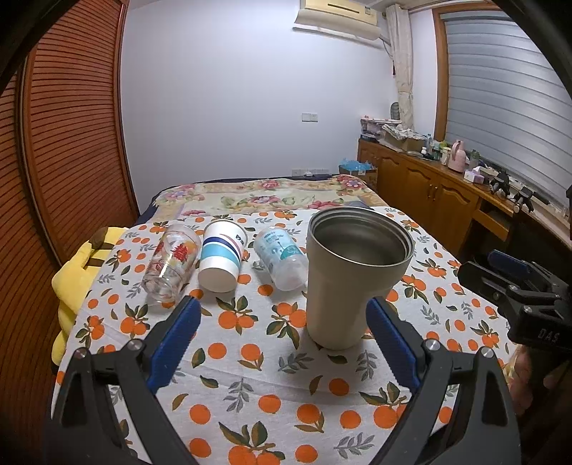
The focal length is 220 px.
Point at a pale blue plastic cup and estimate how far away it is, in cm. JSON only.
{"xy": [282, 258], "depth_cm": 27.1}
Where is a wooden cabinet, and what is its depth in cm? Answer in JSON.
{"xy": [429, 186], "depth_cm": 135.3}
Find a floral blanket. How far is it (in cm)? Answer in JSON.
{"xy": [268, 193], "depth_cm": 128.4}
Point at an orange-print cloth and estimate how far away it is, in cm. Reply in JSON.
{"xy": [250, 358], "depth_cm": 20.6}
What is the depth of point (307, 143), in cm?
216.3
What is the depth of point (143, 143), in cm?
173.5
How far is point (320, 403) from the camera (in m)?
0.163
